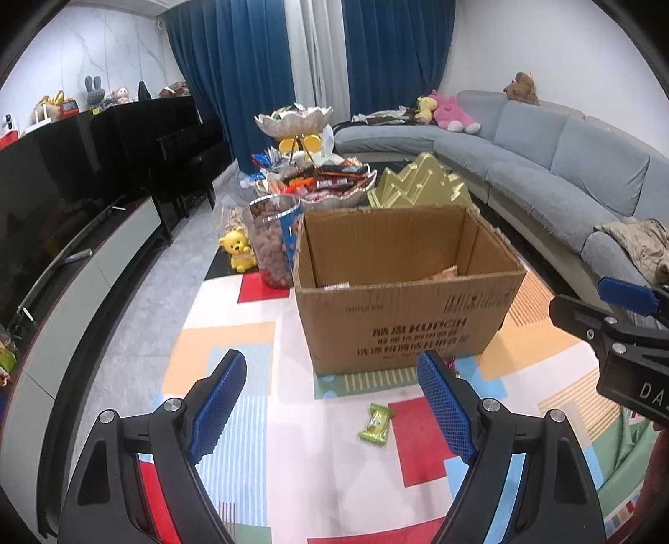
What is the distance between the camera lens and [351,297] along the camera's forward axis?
0.22 meters

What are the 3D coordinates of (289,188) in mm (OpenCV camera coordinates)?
(-89, -204, 514)

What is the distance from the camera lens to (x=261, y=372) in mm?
328

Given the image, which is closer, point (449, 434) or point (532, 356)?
point (449, 434)

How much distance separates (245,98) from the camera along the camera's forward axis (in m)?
1.95

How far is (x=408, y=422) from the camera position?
25.8 cm

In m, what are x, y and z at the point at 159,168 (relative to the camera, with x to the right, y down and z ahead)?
(-1.145, -0.777, 1.305)

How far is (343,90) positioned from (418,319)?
2.71 meters

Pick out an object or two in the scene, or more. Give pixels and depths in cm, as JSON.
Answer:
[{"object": "mat", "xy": [259, 402], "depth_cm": 29.4}, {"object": "green candy", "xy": [376, 423], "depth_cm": 25.0}, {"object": "box", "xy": [402, 293], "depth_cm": 22.2}]

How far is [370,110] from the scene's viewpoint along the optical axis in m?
2.21

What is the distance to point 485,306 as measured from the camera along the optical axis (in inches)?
9.44

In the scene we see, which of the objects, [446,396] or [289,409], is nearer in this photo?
[446,396]

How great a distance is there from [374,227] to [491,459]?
318mm

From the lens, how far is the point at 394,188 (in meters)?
0.42

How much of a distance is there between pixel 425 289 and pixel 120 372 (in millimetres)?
1211

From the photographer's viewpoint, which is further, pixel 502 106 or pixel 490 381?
pixel 502 106

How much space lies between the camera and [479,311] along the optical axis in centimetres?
24.4

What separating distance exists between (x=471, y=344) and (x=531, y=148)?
1.88 m
